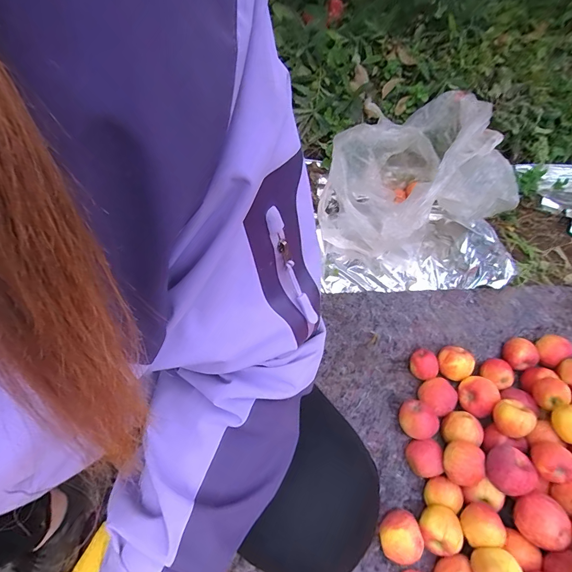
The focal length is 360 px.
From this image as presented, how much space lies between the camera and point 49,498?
62.0 cm

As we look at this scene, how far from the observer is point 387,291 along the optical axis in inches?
37.45

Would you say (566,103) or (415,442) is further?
(566,103)

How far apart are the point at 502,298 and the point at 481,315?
0.083m

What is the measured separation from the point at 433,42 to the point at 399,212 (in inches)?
33.72

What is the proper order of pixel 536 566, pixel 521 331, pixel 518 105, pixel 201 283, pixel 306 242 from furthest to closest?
pixel 518 105 → pixel 521 331 → pixel 536 566 → pixel 306 242 → pixel 201 283

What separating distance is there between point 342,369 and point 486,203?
0.585 metres

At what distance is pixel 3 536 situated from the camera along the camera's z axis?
0.550 meters

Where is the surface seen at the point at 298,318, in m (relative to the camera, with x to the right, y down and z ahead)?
(0.009, 0.023, 0.258)

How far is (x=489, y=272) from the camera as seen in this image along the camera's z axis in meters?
0.926

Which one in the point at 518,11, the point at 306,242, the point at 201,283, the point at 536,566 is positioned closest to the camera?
the point at 201,283

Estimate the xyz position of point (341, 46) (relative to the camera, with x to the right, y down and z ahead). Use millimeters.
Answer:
(188, -815, 1223)

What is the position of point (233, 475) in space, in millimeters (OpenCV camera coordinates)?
(-39, 141, 267)

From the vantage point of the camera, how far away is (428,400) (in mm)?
777

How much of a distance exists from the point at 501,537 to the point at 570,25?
169.4 cm

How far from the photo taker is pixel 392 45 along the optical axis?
124.9 cm

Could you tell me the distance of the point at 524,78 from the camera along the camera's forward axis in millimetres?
1165

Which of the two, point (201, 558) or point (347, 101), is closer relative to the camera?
point (201, 558)

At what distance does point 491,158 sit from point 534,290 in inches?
14.39

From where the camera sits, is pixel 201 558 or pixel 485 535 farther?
pixel 485 535

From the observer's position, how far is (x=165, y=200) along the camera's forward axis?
0.125 meters

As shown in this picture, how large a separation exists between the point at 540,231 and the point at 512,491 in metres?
0.771

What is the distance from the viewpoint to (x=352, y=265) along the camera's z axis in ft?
3.337
